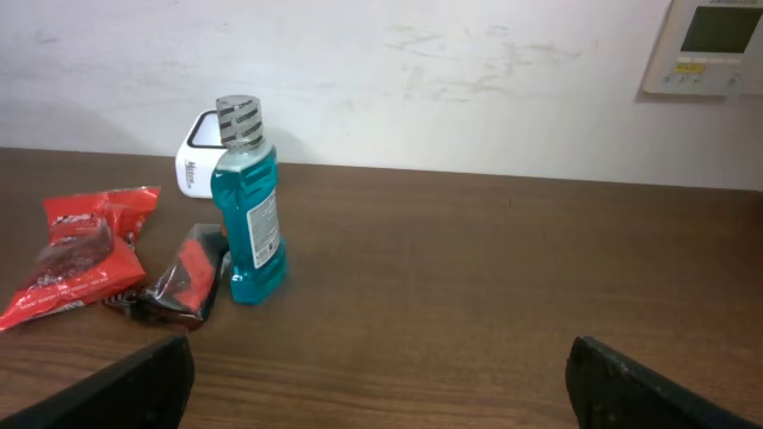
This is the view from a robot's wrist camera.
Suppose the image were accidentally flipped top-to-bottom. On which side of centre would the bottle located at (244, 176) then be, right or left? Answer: Left.
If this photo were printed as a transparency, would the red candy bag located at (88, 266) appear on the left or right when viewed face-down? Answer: Right.
